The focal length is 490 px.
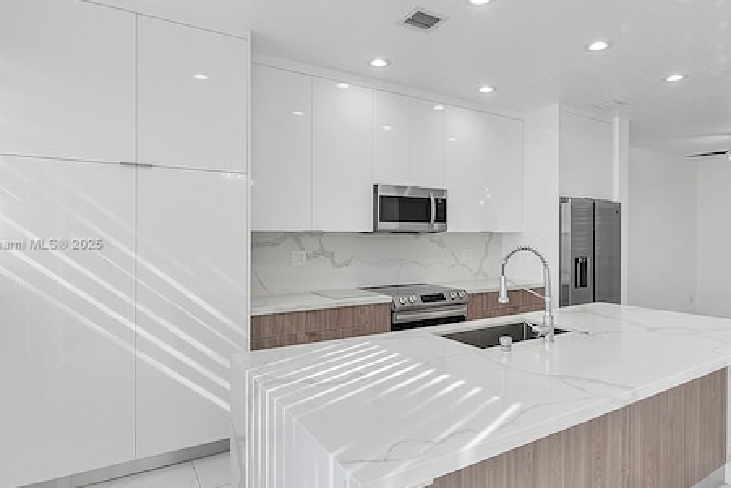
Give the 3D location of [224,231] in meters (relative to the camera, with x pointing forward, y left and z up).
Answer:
(2.92, 0.80, 0.07)

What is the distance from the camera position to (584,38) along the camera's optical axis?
284 cm

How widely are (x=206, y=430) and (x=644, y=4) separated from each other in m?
3.32

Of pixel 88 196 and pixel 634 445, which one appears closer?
pixel 634 445

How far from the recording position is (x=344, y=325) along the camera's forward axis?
3.37 m

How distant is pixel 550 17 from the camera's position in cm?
257

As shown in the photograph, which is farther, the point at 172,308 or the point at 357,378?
the point at 172,308

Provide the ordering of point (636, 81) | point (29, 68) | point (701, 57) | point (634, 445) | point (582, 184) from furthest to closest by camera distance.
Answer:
point (582, 184), point (636, 81), point (701, 57), point (29, 68), point (634, 445)

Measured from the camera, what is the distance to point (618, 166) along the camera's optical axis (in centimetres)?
468

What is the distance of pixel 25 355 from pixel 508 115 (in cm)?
397

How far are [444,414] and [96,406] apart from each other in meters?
2.17

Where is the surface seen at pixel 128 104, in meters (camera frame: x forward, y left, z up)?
(2.69, 1.22, 0.73)

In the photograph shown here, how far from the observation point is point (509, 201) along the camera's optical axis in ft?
14.8

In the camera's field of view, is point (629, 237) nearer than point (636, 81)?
No

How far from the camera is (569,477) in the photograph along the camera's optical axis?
164 cm

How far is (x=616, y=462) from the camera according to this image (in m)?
1.80

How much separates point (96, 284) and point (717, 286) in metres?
7.75

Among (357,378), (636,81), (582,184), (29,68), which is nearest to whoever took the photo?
(357,378)

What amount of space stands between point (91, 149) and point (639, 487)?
2.98m

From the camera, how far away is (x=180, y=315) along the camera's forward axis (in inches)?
110

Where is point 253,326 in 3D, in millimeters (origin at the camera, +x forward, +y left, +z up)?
(3098, 676, -511)

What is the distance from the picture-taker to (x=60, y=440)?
8.36 feet

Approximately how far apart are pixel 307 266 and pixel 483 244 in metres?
1.91
